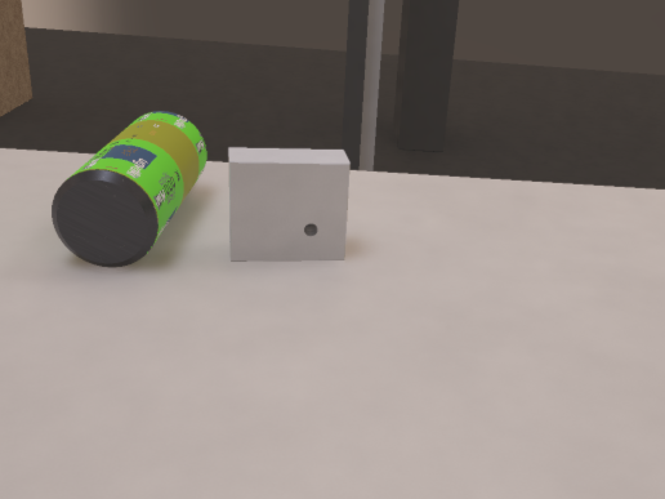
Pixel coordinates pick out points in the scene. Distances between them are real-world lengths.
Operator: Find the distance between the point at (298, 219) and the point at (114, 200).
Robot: 9 centimeters
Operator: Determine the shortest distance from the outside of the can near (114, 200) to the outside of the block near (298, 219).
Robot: 3 centimeters
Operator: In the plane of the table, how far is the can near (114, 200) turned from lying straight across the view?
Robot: 87 deg
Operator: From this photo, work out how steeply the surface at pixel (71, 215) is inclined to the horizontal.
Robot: 90 deg
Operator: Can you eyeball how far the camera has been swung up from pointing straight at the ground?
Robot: 67 deg
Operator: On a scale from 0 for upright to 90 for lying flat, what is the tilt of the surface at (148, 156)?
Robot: 60 deg
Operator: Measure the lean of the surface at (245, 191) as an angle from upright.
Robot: 0 deg
